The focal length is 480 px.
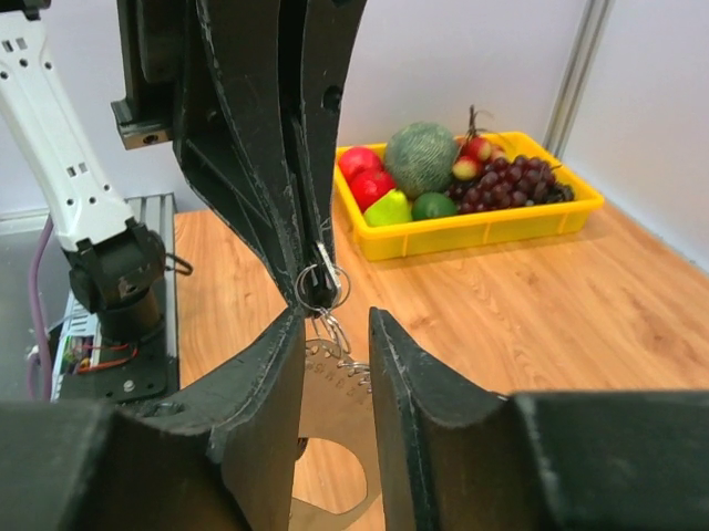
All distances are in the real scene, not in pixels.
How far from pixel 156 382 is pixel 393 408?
0.467m

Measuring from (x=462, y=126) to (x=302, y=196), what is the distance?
779mm

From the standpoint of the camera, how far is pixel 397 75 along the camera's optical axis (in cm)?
77.7

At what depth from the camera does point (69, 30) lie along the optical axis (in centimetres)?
60.4

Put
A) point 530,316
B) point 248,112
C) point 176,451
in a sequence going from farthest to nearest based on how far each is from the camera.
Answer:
point 530,316
point 248,112
point 176,451

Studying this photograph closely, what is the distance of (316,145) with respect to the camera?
155 mm

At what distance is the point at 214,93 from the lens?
0.155 m

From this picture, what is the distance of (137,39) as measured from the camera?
140 millimetres

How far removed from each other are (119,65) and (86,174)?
0.314 metres

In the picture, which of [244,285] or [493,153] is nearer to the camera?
[244,285]

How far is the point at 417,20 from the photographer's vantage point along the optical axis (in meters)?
0.731

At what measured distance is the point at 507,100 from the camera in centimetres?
86.6

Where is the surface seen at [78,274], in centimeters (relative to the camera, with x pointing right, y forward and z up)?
(-26.0, 43.8, -0.9)

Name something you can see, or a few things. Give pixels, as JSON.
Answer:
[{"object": "keyring", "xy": [321, 291]}]

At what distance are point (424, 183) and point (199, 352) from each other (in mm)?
405

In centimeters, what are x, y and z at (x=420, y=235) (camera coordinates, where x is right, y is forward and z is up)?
(8.9, 64.9, 4.1)

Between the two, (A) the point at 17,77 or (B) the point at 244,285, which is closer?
(A) the point at 17,77

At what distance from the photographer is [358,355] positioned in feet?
1.764
